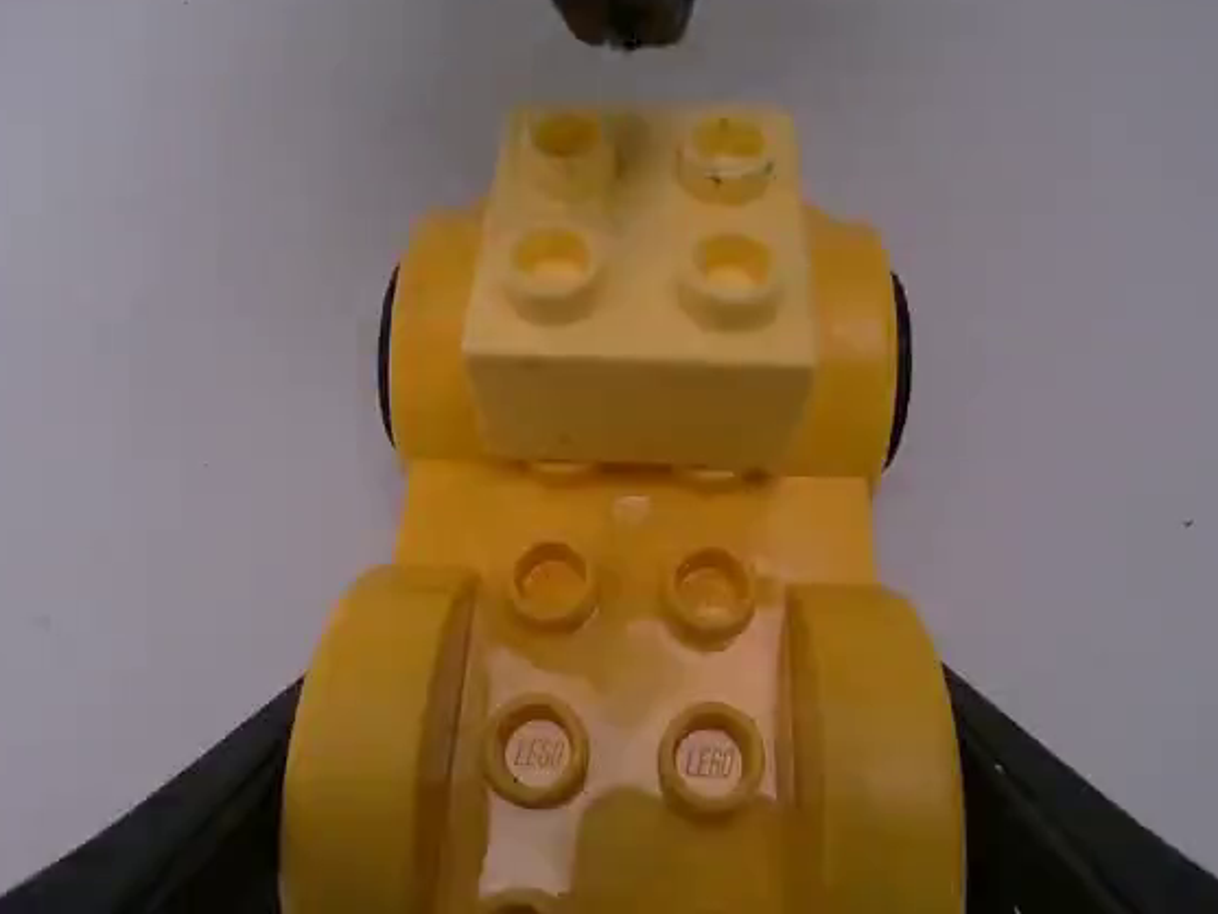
**Find the true width of the paler yellow block at 637,280. In centimetres, please.**
3.4

